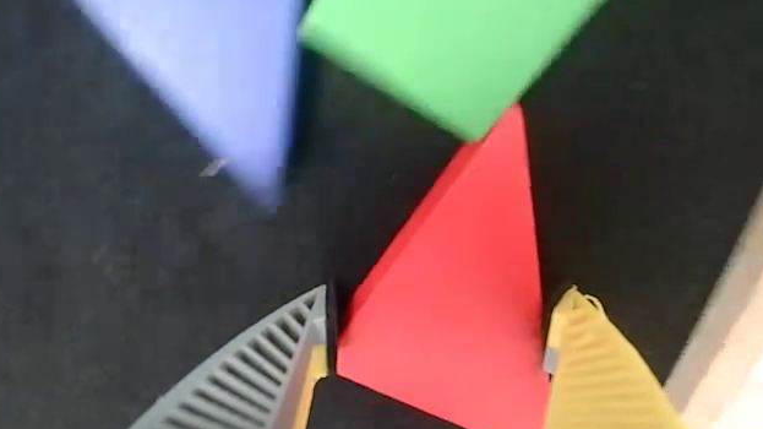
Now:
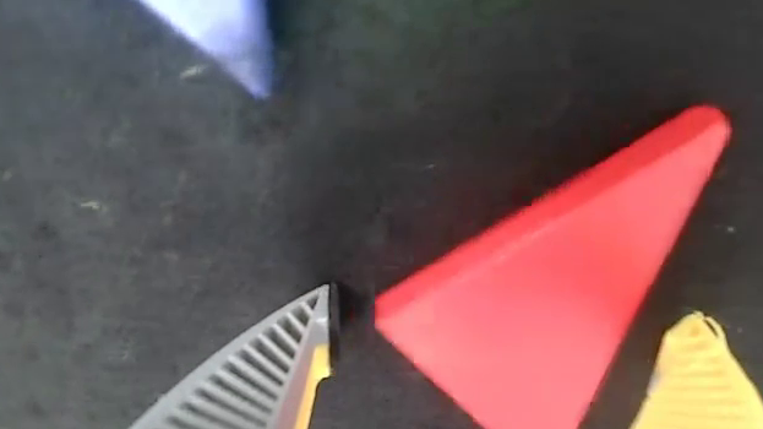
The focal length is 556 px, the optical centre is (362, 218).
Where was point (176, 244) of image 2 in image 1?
[167, 300]
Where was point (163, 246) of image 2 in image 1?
[154, 300]
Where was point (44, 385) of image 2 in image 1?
[7, 399]
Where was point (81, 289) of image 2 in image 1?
[68, 323]
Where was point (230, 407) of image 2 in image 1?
moved
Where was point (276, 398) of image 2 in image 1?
moved
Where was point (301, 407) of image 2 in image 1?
on the gripper
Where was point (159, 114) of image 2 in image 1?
[181, 196]
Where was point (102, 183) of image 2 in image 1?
[114, 239]
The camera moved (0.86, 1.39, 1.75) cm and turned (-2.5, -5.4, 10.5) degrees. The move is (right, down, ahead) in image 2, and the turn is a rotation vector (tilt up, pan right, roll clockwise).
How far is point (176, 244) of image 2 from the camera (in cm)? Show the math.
Match in image 1: (167, 300)
Lens distortion: small
Corrected for the turn = (167, 300) rotated by (2.5, 5.4, -10.5) degrees = (240, 302)
Parallax in x = 240 − 176 = 64 px
Pixels from centre = 240 − 362 = -122 px
Depth = (focal length × move right − pixels from centre × move ahead) ÷ parallax = (556 × 0.86 − (-122) × 1.75) ÷ 64 = (478.16 − (-213.5)) ÷ 64 = 691.66 ÷ 64 = 10.8 cm
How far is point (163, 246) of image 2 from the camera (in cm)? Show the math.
Match in image 1: (154, 300)
Lens distortion: small
Corrected for the turn = (154, 300) rotated by (2.5, 5.4, -10.5) degrees = (228, 304)
Parallax in x = 228 − 163 = 65 px
Pixels from centre = 228 − 362 = -134 px
Depth = (focal length × move right − pixels from centre × move ahead) ÷ parallax = (556 × 0.86 − (-134) × 1.75) ÷ 65 = (478.16 − (-234.5)) ÷ 65 = 712.66 ÷ 65 = 11.0 cm
